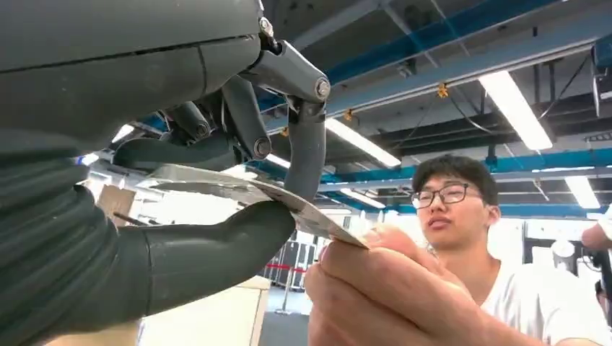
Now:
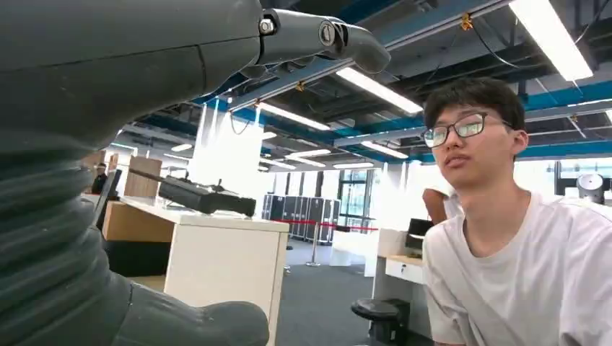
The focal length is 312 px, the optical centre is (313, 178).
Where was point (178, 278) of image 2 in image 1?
[154, 335]
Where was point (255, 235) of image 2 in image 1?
[238, 293]
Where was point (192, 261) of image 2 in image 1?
[170, 316]
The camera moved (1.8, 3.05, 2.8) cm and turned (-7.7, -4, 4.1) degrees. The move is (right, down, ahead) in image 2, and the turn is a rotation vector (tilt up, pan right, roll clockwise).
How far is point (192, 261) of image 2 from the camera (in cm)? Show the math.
Same point in image 1: (170, 316)
Lens distortion: small
Without the rotation = (170, 316) rotated by (7.7, 4, -4.1) degrees = (210, 274)
Shift in x = 210 − 192 = 18 px
Pixels from centre = 210 − 313 = -103 px
Depth = (focal length × move right − pixels from centre × move ahead) ÷ shift = (312 × 1.8 − (-103) × 2.8) ÷ 18 = (561.6 − (-288.4)) ÷ 18 = 850 ÷ 18 = 47.2 cm
